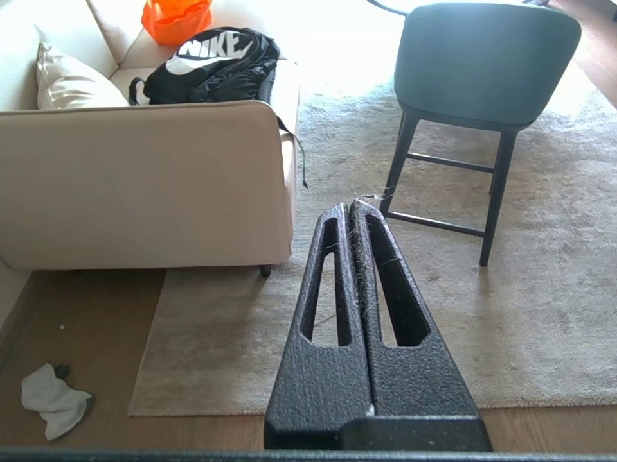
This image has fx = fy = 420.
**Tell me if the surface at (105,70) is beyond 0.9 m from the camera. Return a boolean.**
True

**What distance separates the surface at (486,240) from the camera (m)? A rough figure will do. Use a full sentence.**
The surface at (486,240) is at a depth of 1.30 m.

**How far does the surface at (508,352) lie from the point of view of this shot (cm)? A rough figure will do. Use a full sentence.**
The surface at (508,352) lies at roughly 116 cm from the camera.

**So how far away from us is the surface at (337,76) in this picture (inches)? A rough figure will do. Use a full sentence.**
Measured from the camera, the surface at (337,76) is 87 in away.

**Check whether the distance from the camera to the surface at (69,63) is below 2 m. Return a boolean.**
True

